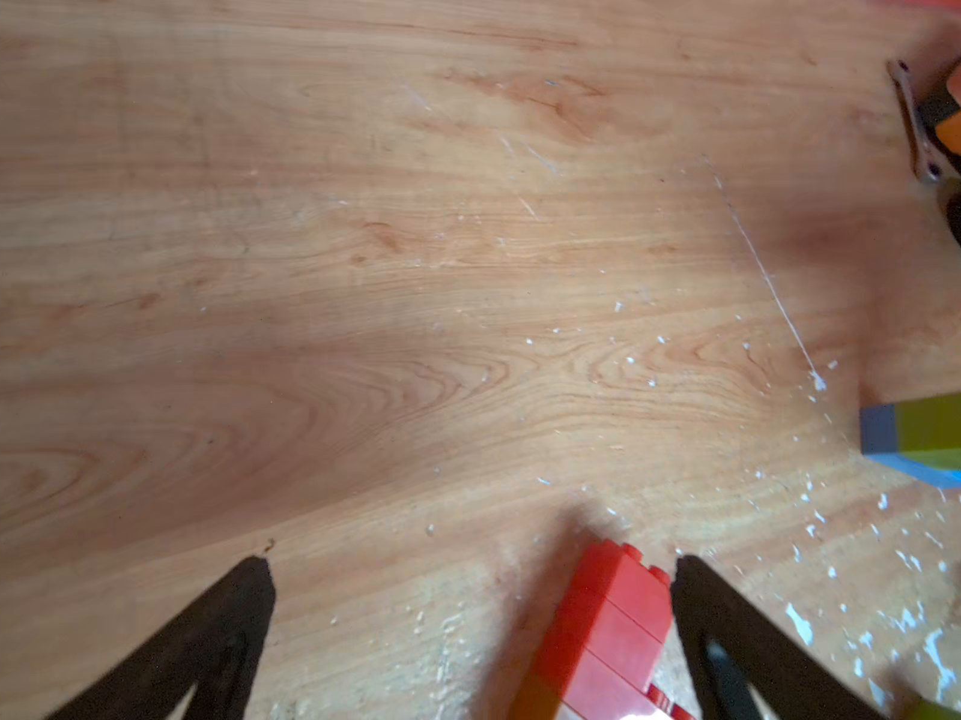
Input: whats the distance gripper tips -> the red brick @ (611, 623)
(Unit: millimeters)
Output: 105 millimeters
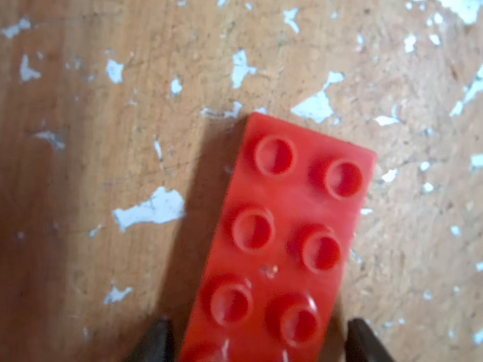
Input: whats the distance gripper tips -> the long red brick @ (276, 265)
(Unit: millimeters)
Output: 26 millimeters
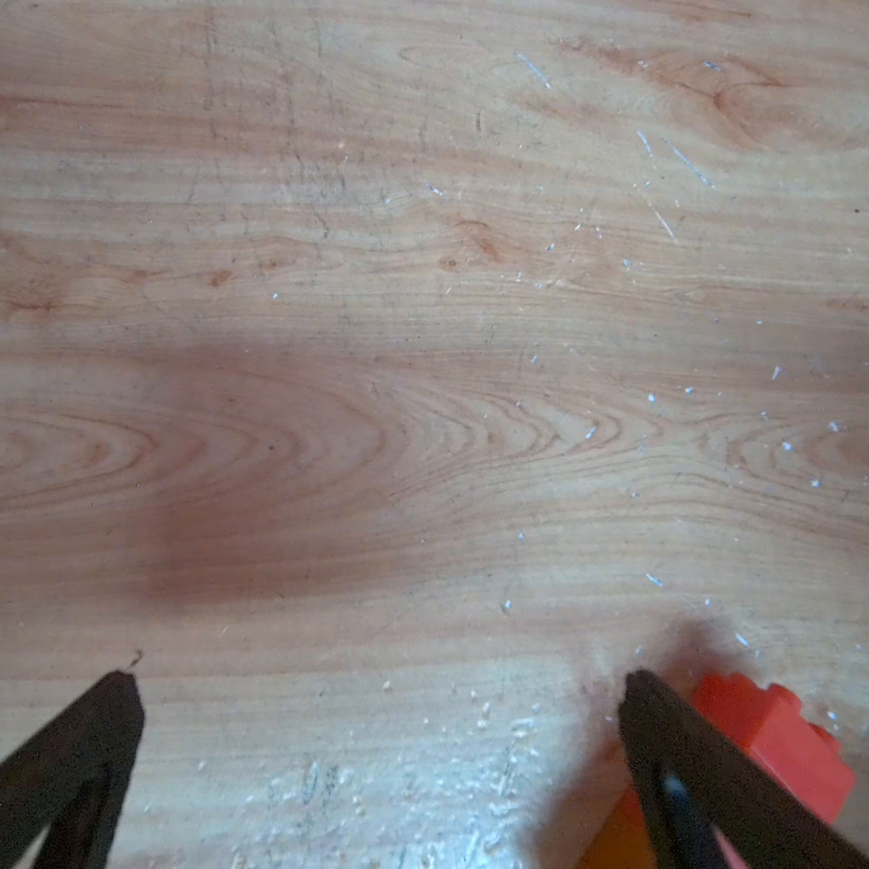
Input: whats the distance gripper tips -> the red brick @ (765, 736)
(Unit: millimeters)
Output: 139 millimeters
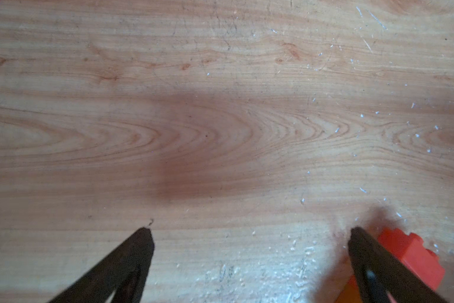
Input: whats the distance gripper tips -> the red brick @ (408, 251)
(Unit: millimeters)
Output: 139 millimeters
